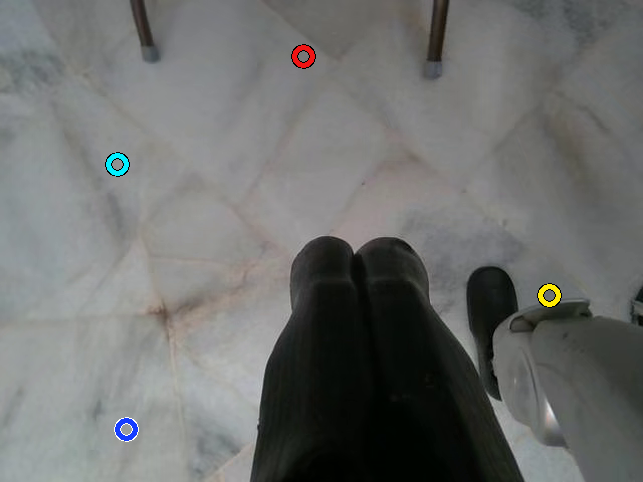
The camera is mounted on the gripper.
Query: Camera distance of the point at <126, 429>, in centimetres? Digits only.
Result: 67.6
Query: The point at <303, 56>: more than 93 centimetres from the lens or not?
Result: nope
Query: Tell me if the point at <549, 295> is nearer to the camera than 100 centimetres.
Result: yep
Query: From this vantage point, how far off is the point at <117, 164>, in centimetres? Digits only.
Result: 69.0
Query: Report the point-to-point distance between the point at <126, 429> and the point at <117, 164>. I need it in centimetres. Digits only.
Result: 45.2
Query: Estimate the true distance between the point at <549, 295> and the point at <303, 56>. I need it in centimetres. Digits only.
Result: 53.3
